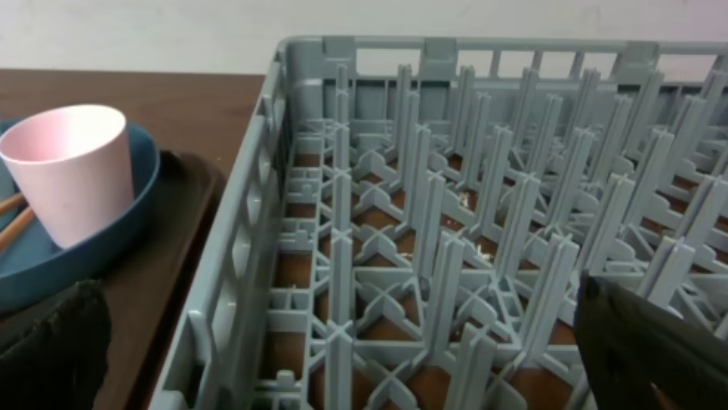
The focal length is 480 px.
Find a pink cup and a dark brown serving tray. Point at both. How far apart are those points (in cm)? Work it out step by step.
Pink cup: pixel (80, 184), depth ≈ 29.3 cm
Dark brown serving tray: pixel (147, 280), depth ≈ 31.2 cm
Difference across the image ≈ 7.3 cm
Depth difference = 31.2 - 29.3 = 1.9 cm
Straight-line distance = sqrt(difference across the image^2 + depth difference^2) = sqrt(7.3^2 + 1.9^2) = 7.5 cm
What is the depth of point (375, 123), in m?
0.453
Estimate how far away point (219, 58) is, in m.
0.605
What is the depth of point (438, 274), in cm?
24.2
